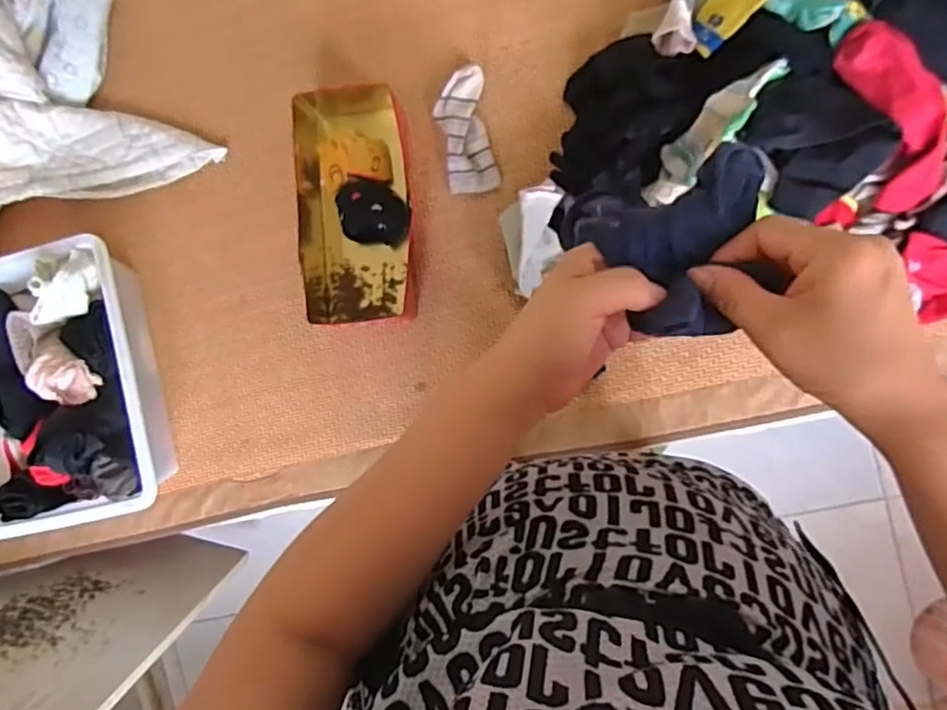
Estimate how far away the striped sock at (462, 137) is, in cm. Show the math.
Edge pixels: (455, 70), (475, 195)
Real span ≈ 16.3 cm
Span in the image = sqrt((475 - 455)^2 + (195 - 70)^2) = 127 px
Focal length ≈ 640 px
Distance = focal length * real span / span in the image = 640 * 16.3 / 127 = 82.1 cm
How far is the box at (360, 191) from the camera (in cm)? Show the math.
Edge pixels: (348, 86), (360, 323)
Real span ≈ 31.1 cm
Span in the image = sqrt((360 - 348)^2 + (323 - 86)^2) = 237 px
Distance = focal length * real span / span in the image = 640 * 31.1 / 237 = 84.0 cm
